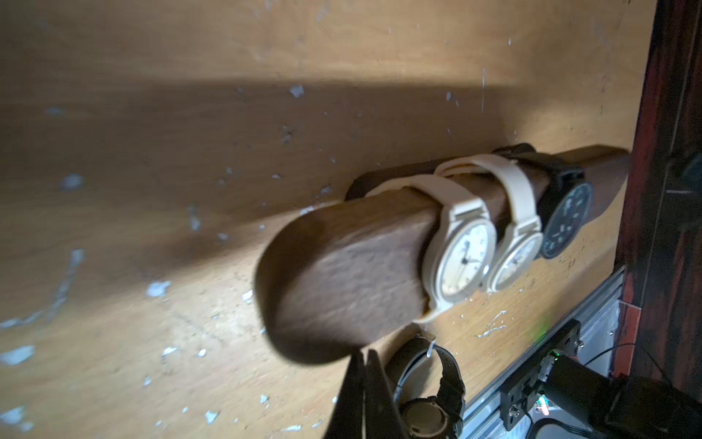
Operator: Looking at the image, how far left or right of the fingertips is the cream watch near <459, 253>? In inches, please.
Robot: right by 1.3 inches
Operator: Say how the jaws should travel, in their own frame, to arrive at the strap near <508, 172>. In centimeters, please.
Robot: right by 6.4 centimeters / up by 5.8 centimeters / forward by 4.1 centimeters
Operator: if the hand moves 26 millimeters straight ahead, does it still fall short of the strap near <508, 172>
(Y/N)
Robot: Y
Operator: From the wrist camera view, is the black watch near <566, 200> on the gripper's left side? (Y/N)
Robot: N
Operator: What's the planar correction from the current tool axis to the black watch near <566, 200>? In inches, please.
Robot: right by 3.9 inches / up by 1.7 inches
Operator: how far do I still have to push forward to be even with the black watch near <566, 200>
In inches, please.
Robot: 1.9 inches
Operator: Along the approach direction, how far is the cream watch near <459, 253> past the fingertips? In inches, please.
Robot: 0.3 inches
